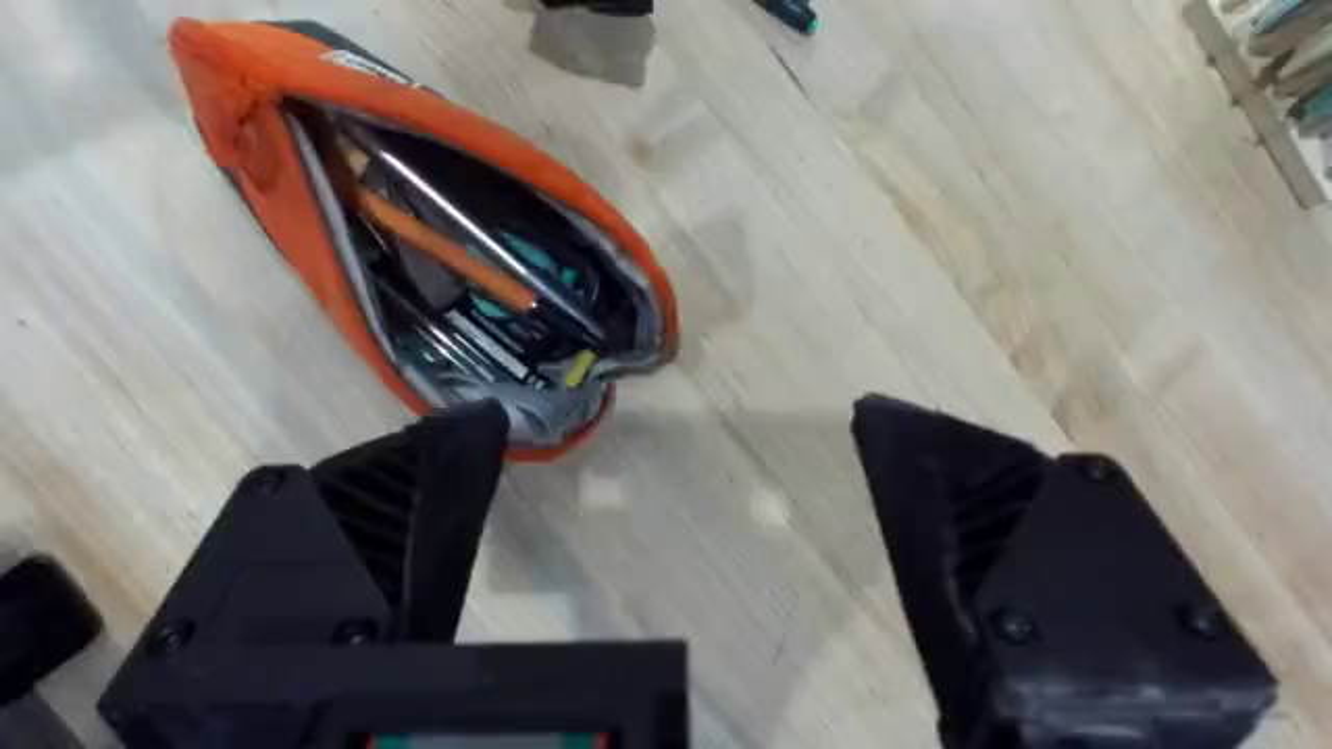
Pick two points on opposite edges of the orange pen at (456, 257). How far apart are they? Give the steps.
True size ~ 8.6 cm
Opposite edges: (354, 196), (534, 305)
Size in pixels = sqrt((534 - 354)**2 + (305 - 196)**2) = 210 px
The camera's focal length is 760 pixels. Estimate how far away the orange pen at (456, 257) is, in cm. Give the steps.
Depth = focal length * true size / size in pixels = 760 * 8.6 / 210 = 31.1 cm
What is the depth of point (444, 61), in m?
0.361
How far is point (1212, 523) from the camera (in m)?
0.395
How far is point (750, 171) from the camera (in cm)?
37.4
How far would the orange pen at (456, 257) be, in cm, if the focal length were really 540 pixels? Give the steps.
Depth = focal length * true size / size in pixels = 540 * 8.6 / 210 = 22.1 cm
